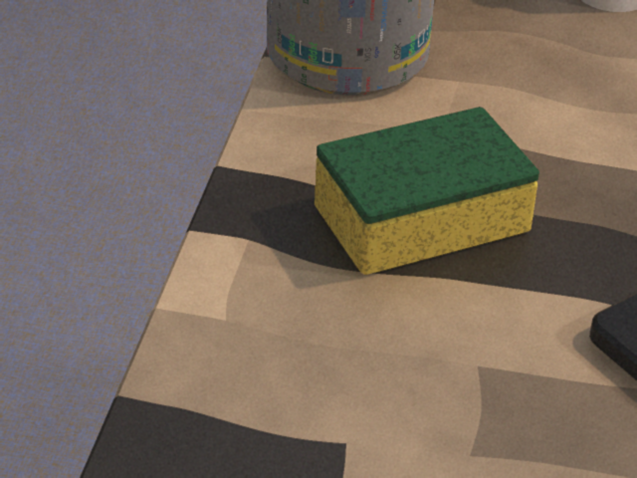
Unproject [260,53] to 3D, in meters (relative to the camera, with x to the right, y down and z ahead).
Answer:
(-0.084, -0.268, 2.193)

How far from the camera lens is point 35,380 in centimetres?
167.4

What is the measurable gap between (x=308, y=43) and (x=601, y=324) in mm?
227

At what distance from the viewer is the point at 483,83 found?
0.816 meters

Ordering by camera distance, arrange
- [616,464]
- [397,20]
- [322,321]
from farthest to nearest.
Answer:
[397,20], [322,321], [616,464]

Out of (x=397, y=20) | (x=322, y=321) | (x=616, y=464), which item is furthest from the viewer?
(x=397, y=20)

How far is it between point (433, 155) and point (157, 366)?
164 mm

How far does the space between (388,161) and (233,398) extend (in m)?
0.140

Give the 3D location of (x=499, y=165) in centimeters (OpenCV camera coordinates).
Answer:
(8.3, -3.4, 69.8)

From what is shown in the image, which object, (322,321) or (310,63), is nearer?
(322,321)

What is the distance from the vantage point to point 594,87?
0.816 metres

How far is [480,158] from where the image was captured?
702mm

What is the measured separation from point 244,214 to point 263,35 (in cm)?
153.4

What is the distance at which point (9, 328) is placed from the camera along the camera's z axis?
1738 millimetres

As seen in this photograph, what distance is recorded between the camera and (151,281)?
180.6cm

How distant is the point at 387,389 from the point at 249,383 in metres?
0.058

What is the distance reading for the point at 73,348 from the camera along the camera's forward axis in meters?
1.716

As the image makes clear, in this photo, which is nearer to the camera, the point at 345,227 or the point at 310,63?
the point at 345,227

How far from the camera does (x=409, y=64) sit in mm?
800

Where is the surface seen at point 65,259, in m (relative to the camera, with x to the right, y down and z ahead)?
(-0.305, 0.025, 1.833)

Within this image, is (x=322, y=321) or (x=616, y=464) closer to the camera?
(x=616, y=464)

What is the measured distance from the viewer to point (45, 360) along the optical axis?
169.9cm

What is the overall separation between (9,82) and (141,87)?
0.606 ft
